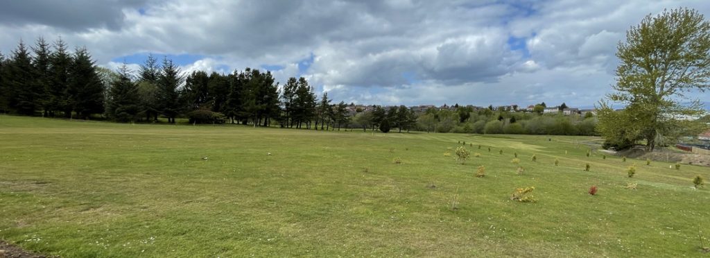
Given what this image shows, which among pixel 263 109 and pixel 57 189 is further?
pixel 263 109

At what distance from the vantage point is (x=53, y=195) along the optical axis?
25.1 feet

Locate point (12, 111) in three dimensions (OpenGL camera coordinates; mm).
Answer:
(-60680, 3129, -56031)

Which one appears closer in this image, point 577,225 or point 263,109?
point 577,225

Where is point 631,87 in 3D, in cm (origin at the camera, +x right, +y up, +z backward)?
(3082, 460, -3531)

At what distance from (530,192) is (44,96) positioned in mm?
73870

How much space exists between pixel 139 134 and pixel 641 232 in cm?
3367

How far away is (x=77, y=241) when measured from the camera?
5.09 meters

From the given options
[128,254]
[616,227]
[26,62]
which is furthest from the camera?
[26,62]

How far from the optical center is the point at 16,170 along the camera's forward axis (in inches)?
409

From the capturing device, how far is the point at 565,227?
7.31 meters

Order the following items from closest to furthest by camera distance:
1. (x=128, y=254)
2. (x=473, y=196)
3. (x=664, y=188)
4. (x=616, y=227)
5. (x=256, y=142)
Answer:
(x=128, y=254), (x=616, y=227), (x=473, y=196), (x=664, y=188), (x=256, y=142)

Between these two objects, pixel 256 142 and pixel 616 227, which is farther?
pixel 256 142

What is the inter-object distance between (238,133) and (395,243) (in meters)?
36.0

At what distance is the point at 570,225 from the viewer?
24.7 feet

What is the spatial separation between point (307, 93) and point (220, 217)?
2899 inches

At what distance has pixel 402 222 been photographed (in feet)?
23.3

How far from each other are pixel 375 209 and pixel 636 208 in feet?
26.0

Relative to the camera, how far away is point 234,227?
616cm

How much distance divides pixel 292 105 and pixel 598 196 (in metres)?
72.0

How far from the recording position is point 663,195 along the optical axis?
11422 millimetres

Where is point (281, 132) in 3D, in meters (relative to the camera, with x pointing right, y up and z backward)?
(-10.40, -0.54, -45.03)

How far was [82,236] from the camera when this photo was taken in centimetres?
529
